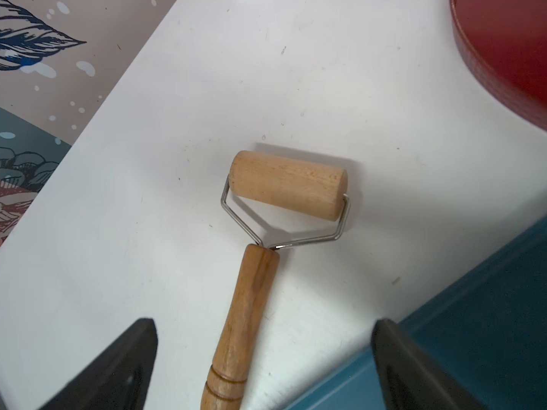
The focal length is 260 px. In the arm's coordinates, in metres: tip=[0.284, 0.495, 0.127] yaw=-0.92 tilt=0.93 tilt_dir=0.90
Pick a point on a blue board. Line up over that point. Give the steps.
Blue board: at (524, 329)
Where the gripper would land: (310, 320)
Gap right in the image ≈ 0.128 m
Gap up in the image ≈ -0.002 m
Image right, in the arm's axes = (cos(yaw), sin(yaw)) = (cos(-0.92), sin(-0.92)) = (0.606, -0.796)
Image up, in the arm's axes = (-sin(yaw), cos(yaw)) = (0.796, 0.606)
Move = gap right × image right + gap up × image up = 0.128 × (0.606, -0.796) + (-0.002) × (0.796, 0.606) = (0.076, -0.103) m
New position = tip + move = (0.284, 0.495) + (0.076, -0.103) = (0.360, 0.392) m
Distance to move = √(0.076² + (-0.103)²) = 0.128 m
Lined up before moving (within 0.02 m)? 0.128 ≥ 0.02, so no
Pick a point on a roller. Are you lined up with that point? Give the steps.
Roller: at (306, 187)
Where the gripper would land: (310, 320)
Gap right in the image ≈ 0.008 m
Gap up in the image ≈ 0.085 m
Image right, in the arm's axes = (cos(yaw), sin(yaw)) = (cos(-0.92), sin(-0.92)) = (0.606, -0.796)
Image up, in the arm's axes = (-sin(yaw), cos(yaw)) = (0.796, 0.606)
Move = gap right × image right + gap up × image up = 0.008 × (0.606, -0.796) + 0.085 × (0.796, 0.606) = (0.073, 0.045) m
New position = tip + move = (0.284, 0.495) + (0.073, 0.045) = (0.357, 0.540) m
Distance to move = √(0.073² + 0.045²) = 0.086 m
Lined up (within 0.02 m)? 0.086 ≥ 0.02, so no
